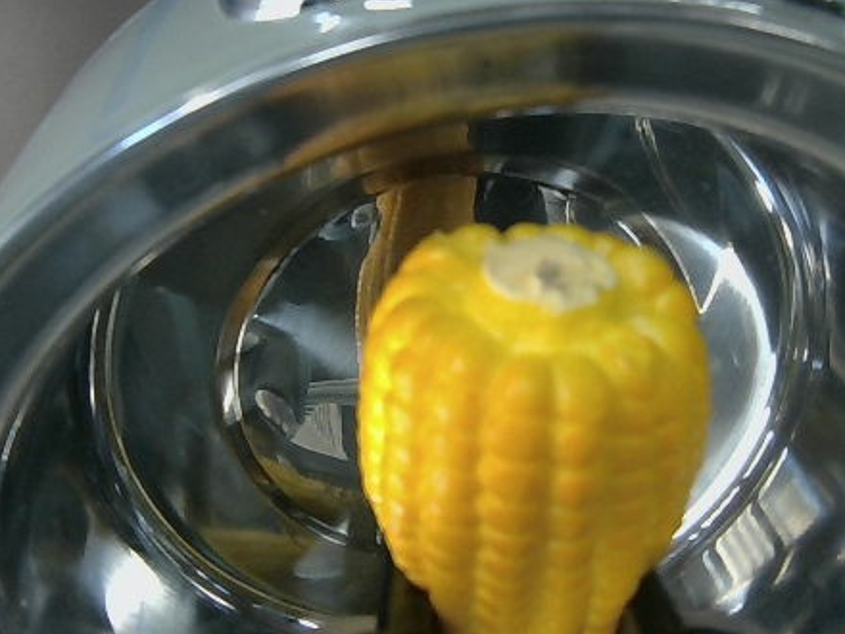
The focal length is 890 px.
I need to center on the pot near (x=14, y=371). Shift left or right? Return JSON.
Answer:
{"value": "left"}
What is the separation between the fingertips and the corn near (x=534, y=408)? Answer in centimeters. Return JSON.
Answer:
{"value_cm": 6.6}
